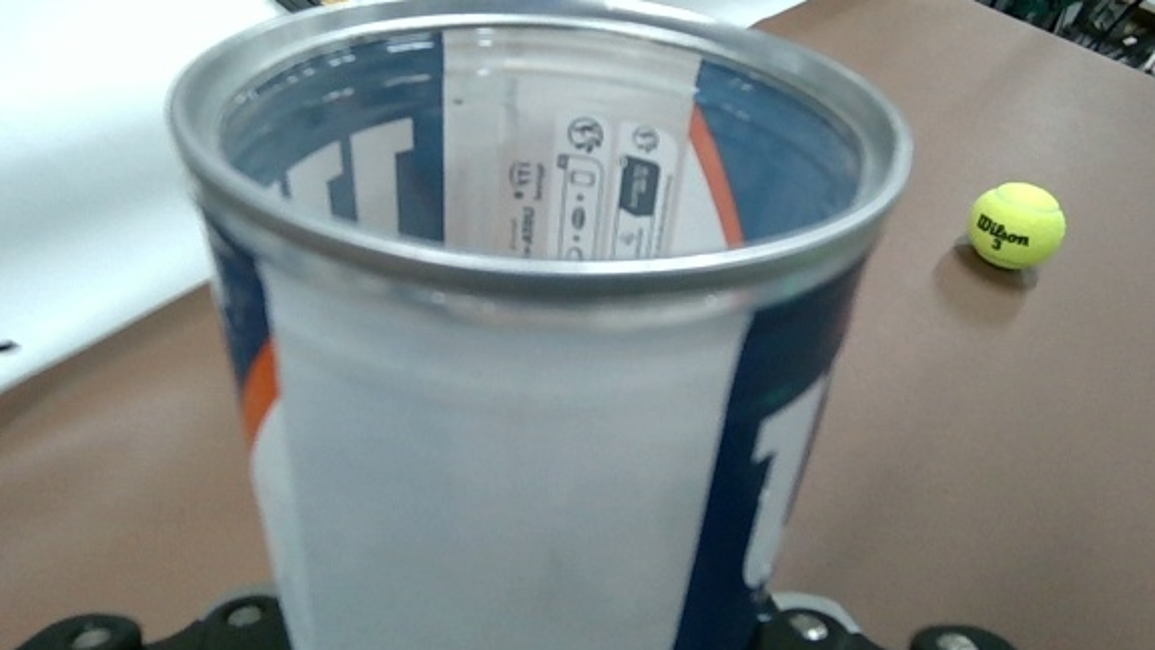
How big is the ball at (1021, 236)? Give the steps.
Actual size ≈ 6.5 cm
Edge pixels: (999, 188), (1034, 265)
Apparent size = √((1034 - 999)² + (265 - 188)²) = 85 px
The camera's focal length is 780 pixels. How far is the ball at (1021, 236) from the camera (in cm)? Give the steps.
Depth = focal length · actual size / apparent size = 780 · 6.5 / 85 = 59.6 cm
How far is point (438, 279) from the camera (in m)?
0.066
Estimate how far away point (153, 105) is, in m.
0.629
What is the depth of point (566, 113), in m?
0.139
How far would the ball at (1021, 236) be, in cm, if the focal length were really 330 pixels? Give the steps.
Depth = focal length · actual size / apparent size = 330 · 6.5 / 85 = 25.2 cm
